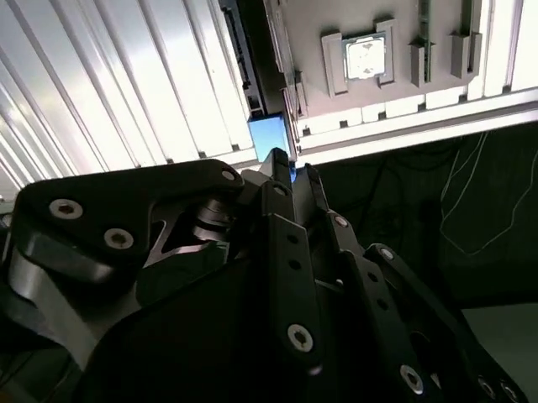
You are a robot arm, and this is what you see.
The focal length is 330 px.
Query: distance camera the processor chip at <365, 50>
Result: Maybe 29.4 cm.
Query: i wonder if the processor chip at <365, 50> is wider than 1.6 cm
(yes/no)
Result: Yes.
